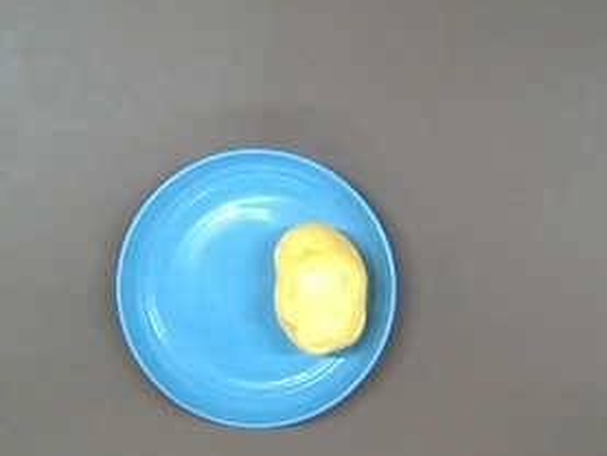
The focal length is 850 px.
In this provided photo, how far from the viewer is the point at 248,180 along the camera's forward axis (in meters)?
0.613

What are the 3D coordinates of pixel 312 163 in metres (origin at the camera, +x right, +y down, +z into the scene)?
(0.007, -0.046, 0.603)

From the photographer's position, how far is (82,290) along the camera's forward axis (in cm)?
63.1

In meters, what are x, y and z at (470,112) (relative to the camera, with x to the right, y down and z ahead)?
(0.121, -0.083, 0.614)

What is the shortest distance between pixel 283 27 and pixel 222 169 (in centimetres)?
11.3

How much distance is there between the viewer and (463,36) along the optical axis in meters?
0.613

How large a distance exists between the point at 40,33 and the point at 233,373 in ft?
0.936

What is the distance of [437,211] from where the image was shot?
0.616m

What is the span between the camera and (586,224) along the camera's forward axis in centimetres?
61.1

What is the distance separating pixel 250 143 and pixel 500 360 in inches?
9.53

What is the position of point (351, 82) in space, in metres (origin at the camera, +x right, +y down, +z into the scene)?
(0.035, -0.106, 0.618)

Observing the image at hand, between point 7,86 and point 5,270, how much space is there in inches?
5.32

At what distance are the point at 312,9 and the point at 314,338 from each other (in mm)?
243

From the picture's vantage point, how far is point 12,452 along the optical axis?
2.088 ft

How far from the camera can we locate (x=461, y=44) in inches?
24.13

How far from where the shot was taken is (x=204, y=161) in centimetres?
60.6

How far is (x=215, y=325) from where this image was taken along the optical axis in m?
0.621

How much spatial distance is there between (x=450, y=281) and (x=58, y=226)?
0.953 feet
